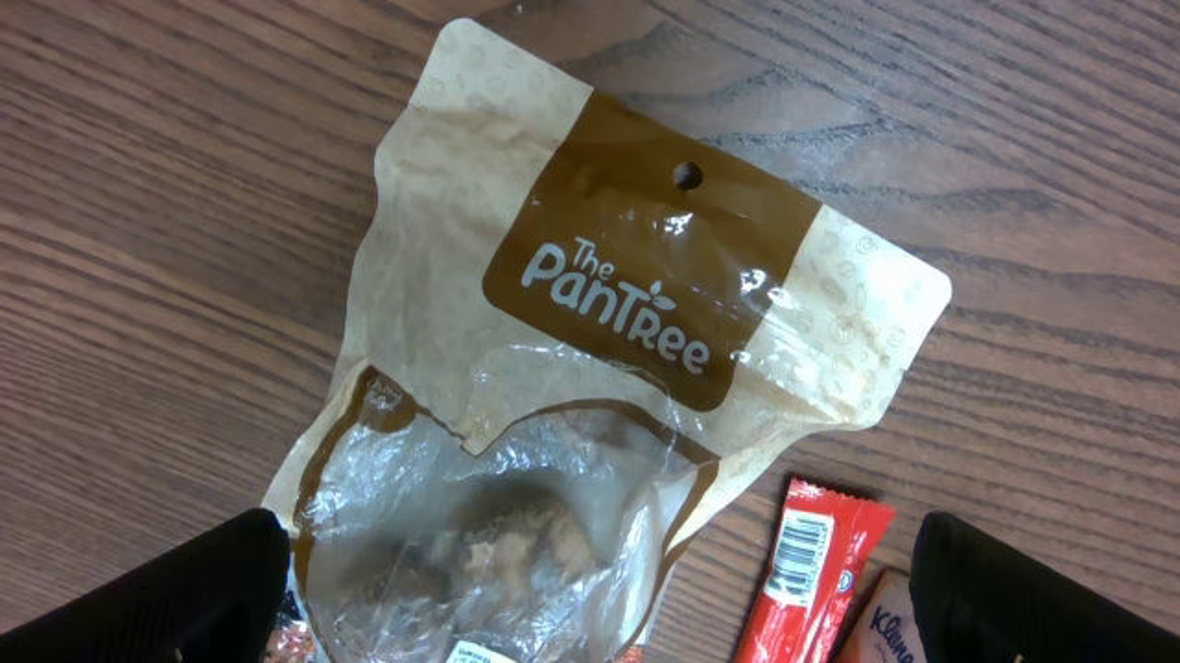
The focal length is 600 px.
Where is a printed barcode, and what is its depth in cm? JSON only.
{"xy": [804, 533], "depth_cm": 18.9}
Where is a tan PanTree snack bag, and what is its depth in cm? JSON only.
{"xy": [629, 315], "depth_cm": 15.4}
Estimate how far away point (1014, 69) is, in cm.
15.7
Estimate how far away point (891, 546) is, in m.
0.20
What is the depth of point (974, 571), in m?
0.07
